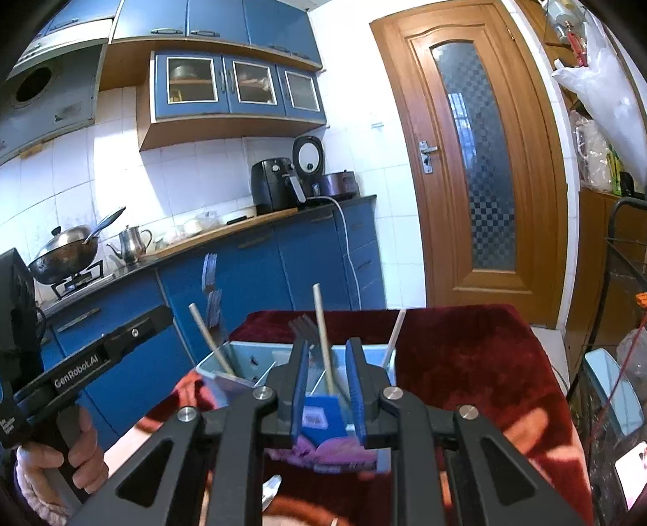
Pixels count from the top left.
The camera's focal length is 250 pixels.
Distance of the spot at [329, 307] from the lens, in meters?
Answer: approximately 1.200 meters
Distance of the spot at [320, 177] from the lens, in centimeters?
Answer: approximately 138.2 centimeters
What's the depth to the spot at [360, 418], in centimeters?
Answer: approximately 7.1 centimeters
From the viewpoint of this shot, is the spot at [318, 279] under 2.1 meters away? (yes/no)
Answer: yes
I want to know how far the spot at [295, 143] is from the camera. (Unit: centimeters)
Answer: approximately 138.5 centimeters
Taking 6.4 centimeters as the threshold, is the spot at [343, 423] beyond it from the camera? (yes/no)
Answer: yes
